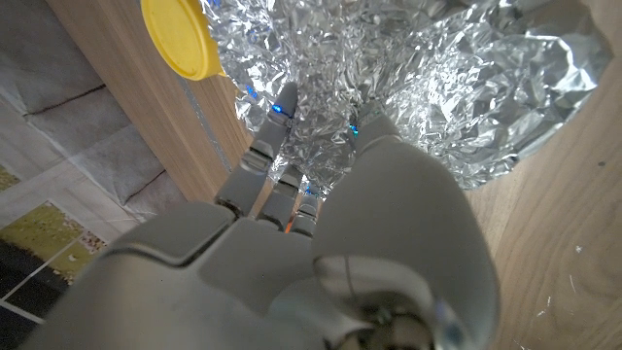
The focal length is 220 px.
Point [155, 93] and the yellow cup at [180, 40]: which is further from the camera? point [155, 93]
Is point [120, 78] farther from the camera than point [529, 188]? Yes.
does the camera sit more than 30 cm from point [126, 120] Yes.
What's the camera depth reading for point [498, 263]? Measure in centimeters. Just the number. 20.5
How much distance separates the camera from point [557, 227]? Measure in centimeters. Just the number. 16.0
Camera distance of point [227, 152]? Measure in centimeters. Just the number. 33.0
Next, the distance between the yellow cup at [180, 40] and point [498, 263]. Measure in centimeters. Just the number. 33.9
